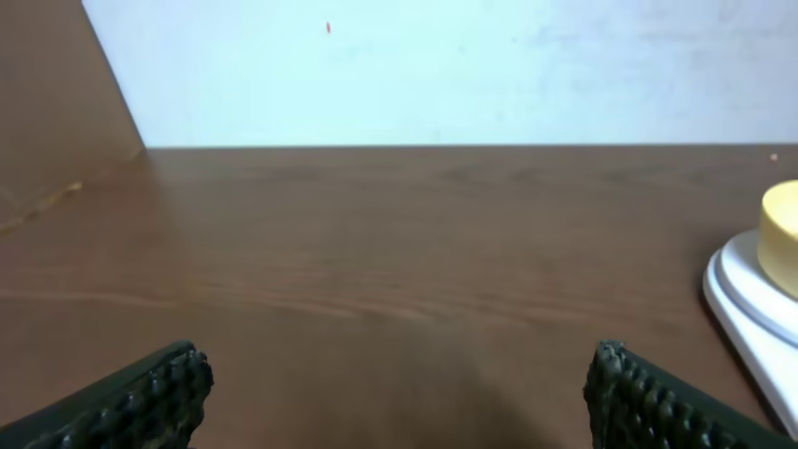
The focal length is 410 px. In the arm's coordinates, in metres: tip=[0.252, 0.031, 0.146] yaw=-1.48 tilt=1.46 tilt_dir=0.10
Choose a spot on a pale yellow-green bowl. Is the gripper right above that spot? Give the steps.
Pale yellow-green bowl: pixel (777, 250)
Going straight down, the gripper lands: below the picture
Error right in the picture ≈ 0.234 m
Error up in the picture ≈ 0.143 m
Picture right, in the arm's axes = (cos(yaw), sin(yaw)) = (cos(-1.48), sin(-1.48)) = (0.091, -0.996)
Picture up, in the arm's axes = (-sin(yaw), cos(yaw)) = (0.996, 0.091)
Move = error right × picture right + error up × picture up = 0.234 × (0.091, -0.996) + 0.143 × (0.996, 0.091) = (0.164, -0.220) m
Goal = tip + move = (0.252, 0.031) + (0.164, -0.220) = (0.416, -0.189) m
Distance to move = √(0.164² + (-0.220)²) = 0.274 m
Lined up (within 0.02 m)? 0.274 ≥ 0.02, so no
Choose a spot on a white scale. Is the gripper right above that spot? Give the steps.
White scale: pixel (754, 309)
Going straight down, the gripper lands: below the picture
Error right in the picture ≈ 0.221 m
Error up in the picture ≈ 0.126 m
Picture right, in the arm's axes = (cos(yaw), sin(yaw)) = (cos(-1.48), sin(-1.48)) = (0.091, -0.996)
Picture up, in the arm's axes = (-sin(yaw), cos(yaw)) = (0.996, 0.091)
Move = error right × picture right + error up × picture up = 0.221 × (0.091, -0.996) + 0.126 × (0.996, 0.091) = (0.146, -0.209) m
Goal = tip + move = (0.252, 0.031) + (0.146, -0.209) = (0.398, -0.178) m
Distance to move = √(0.146² + (-0.209)²) = 0.255 m
Lined up (within 0.02 m)? 0.255 ≥ 0.02, so no
